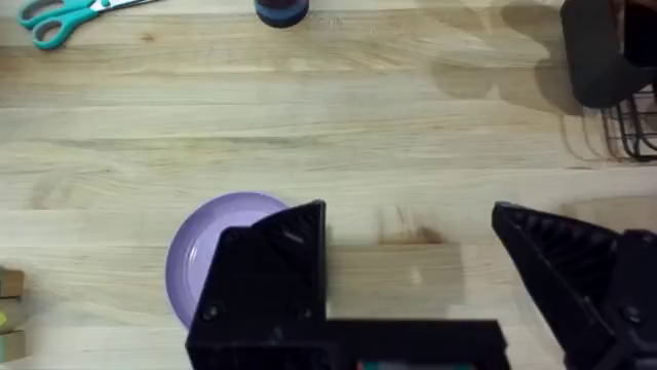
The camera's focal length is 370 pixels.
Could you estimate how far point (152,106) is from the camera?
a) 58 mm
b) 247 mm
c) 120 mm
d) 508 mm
d)
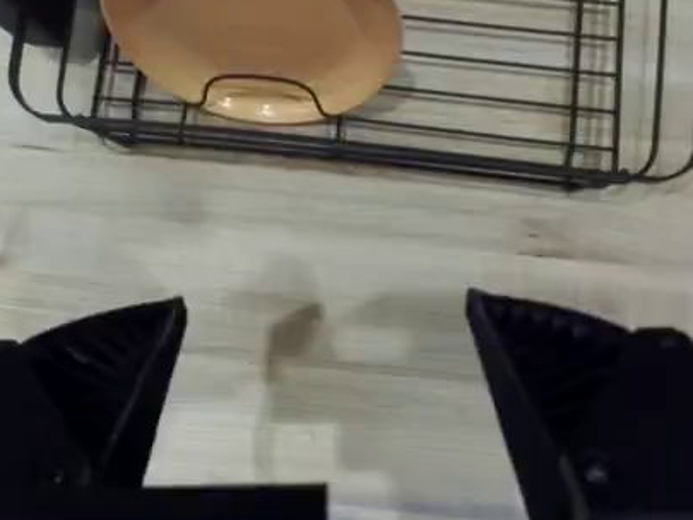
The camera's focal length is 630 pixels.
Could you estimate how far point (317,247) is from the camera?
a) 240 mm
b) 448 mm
b)
